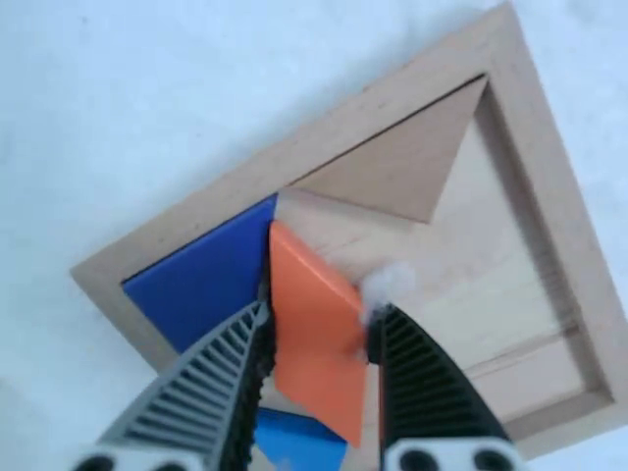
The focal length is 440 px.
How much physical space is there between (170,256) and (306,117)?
49 mm

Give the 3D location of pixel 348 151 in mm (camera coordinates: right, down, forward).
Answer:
(8, -20, 105)

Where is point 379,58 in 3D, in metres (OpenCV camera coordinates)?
(0.015, -0.041, 0.102)

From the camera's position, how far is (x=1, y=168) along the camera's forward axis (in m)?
0.114

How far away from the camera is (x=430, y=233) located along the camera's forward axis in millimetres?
117

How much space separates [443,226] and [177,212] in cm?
6.8

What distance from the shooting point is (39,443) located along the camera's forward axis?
0.151 m

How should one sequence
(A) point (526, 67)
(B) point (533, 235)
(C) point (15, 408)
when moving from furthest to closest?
(C) point (15, 408), (B) point (533, 235), (A) point (526, 67)

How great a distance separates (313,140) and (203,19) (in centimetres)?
3.6

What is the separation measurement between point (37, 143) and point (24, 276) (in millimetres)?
39

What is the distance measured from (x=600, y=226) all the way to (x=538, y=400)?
5.7 cm

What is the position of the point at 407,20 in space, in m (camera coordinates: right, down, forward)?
(0.021, -0.048, 0.099)

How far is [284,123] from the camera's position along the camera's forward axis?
4.24 inches

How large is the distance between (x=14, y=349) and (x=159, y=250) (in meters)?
0.065

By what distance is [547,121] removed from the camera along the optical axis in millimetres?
101

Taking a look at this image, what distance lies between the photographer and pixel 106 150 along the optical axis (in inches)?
4.40

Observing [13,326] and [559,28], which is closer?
[559,28]

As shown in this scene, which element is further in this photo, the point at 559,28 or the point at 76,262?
the point at 76,262

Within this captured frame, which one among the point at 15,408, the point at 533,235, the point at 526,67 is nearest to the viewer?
the point at 526,67

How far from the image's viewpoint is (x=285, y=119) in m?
0.107

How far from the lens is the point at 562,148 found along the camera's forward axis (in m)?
0.103

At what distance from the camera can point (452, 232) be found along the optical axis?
0.117 metres

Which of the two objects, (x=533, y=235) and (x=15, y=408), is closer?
(x=533, y=235)
